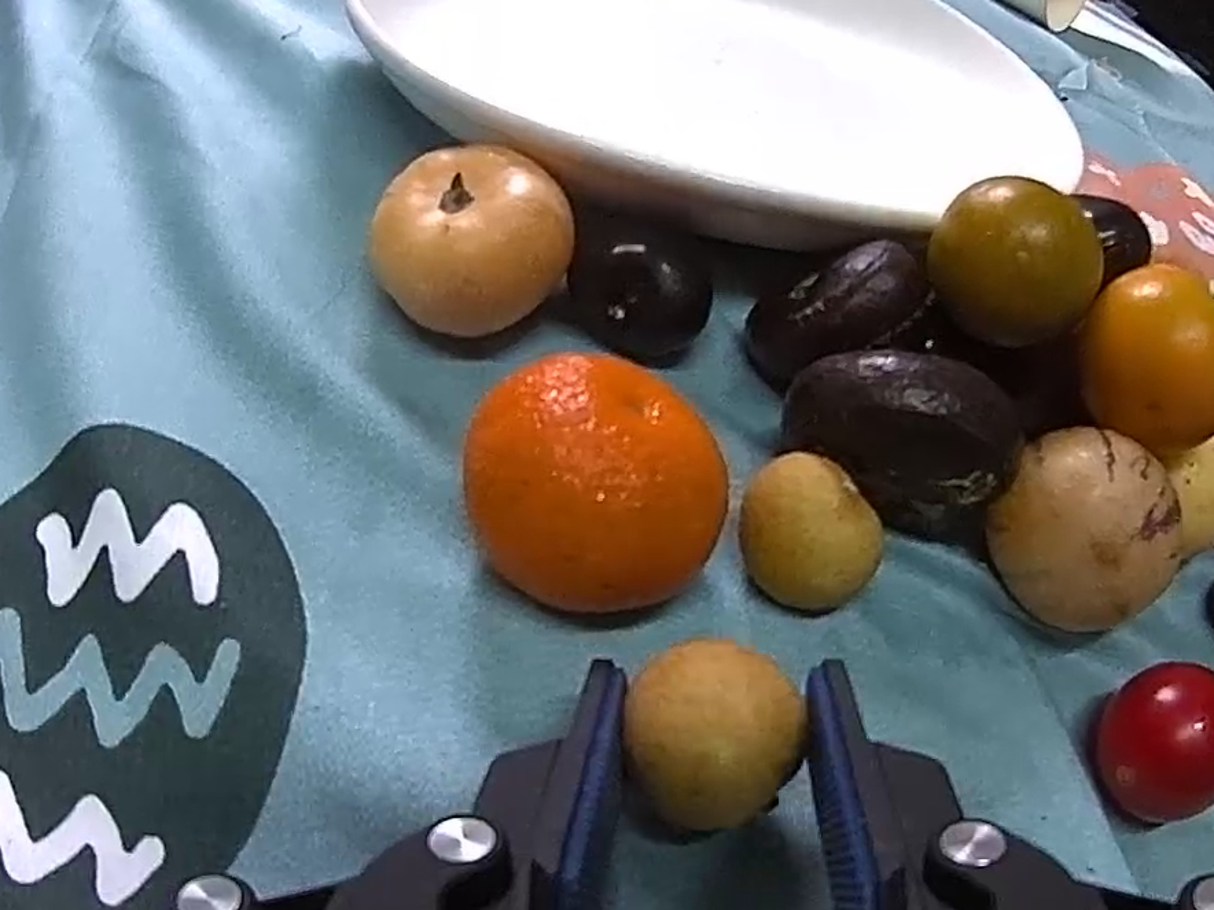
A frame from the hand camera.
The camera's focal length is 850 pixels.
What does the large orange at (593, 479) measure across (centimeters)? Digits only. 4.3
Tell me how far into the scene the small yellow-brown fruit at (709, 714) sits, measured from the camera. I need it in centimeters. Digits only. 10.3
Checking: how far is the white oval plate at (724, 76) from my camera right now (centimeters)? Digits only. 27.3
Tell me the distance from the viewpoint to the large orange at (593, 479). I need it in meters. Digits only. 0.126
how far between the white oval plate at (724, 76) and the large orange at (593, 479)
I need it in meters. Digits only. 0.203
